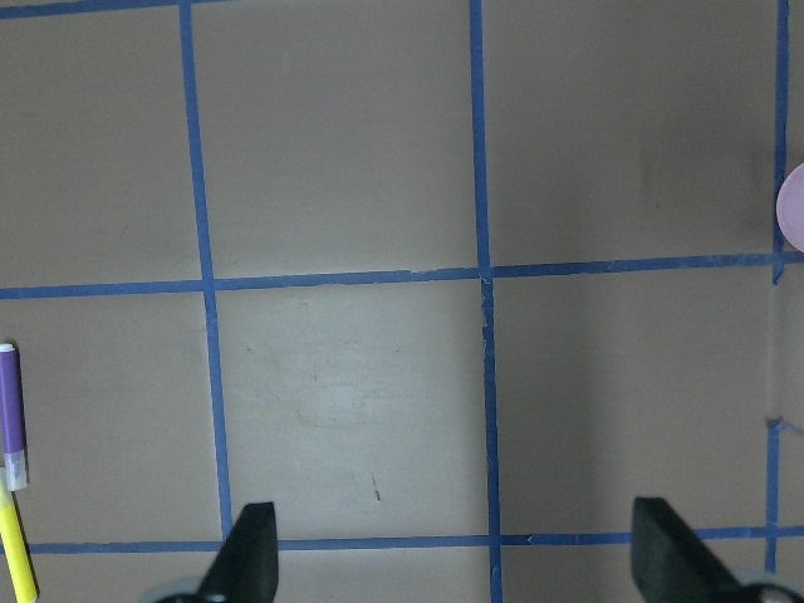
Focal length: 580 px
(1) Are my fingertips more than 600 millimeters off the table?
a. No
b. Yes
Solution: a.
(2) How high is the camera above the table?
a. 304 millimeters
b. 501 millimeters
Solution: b.
